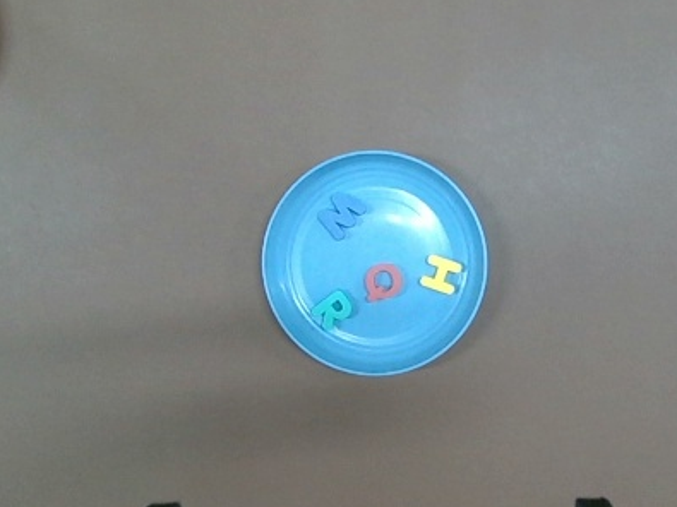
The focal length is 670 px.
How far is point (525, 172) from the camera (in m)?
0.595
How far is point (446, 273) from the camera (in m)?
0.594
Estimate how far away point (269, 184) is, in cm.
60.2
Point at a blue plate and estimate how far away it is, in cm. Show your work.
Position in the image: (374, 252)
Edges: (295, 184), (453, 341)
Apparent size = √((453 − 295)² + (341 − 184)²) = 223 px
Actual size ≈ 19.6 cm
Distance = focal length × actual size ÷ apparent size = 670 × 19.6 ÷ 223 = 58.9 cm
